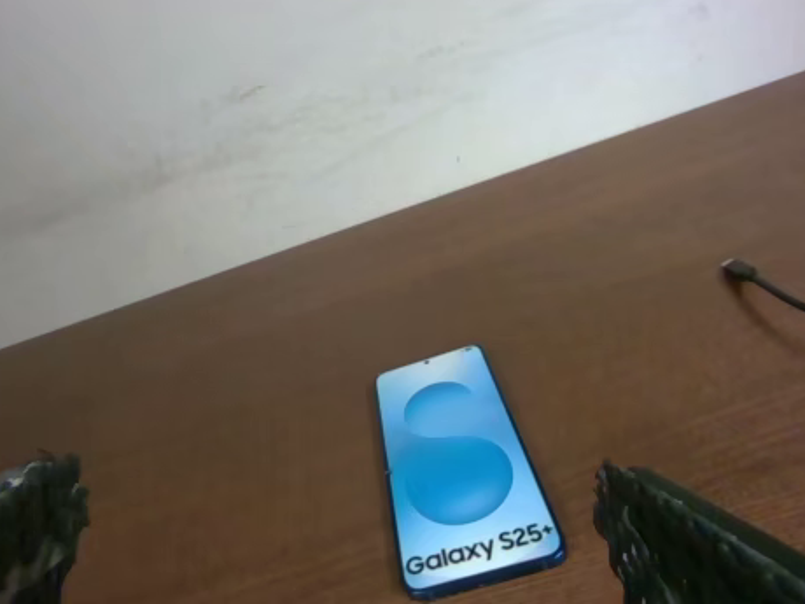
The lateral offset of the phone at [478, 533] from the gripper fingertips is 6 cm right.
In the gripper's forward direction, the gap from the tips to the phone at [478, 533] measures 12 cm.
